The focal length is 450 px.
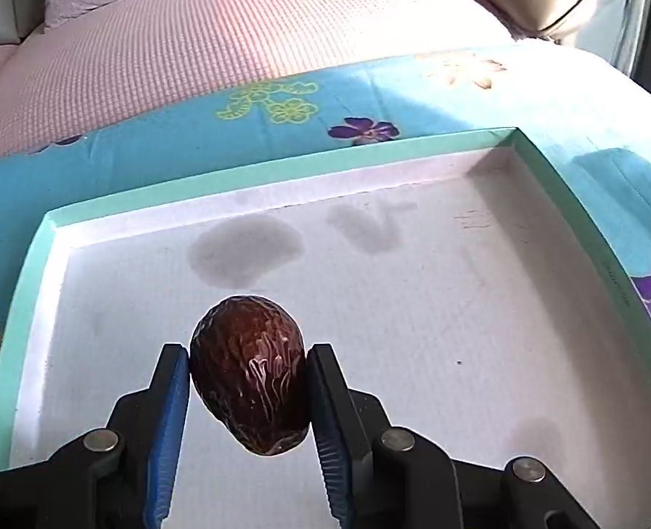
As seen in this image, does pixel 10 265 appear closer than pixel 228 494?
No

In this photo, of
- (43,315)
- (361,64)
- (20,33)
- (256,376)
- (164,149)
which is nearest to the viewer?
(256,376)

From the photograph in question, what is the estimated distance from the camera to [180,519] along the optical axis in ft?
0.50

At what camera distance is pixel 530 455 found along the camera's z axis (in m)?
0.16

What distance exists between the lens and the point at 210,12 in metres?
0.45

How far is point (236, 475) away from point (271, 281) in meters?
0.10

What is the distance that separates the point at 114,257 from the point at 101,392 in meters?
0.09

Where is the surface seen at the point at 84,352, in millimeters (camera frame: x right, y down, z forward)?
(-120, 47, 199)

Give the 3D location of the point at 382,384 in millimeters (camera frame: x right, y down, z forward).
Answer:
(26, 52, 188)

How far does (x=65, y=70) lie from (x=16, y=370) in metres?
0.40

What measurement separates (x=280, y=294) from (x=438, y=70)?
257mm

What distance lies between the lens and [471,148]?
0.834ft

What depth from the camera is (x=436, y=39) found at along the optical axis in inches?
16.66

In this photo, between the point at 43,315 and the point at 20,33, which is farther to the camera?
the point at 20,33

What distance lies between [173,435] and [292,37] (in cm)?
42.6

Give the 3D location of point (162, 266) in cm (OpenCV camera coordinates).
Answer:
(-8.9, 0.2, 23.2)

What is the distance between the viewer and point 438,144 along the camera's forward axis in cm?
24.9

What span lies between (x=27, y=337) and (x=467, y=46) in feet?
1.56

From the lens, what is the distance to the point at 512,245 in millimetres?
231

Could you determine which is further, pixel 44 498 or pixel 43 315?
pixel 43 315

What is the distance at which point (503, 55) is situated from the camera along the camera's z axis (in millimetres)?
374

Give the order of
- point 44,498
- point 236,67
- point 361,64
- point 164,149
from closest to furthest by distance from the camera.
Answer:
1. point 44,498
2. point 164,149
3. point 361,64
4. point 236,67

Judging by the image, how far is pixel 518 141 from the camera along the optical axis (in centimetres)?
25.1
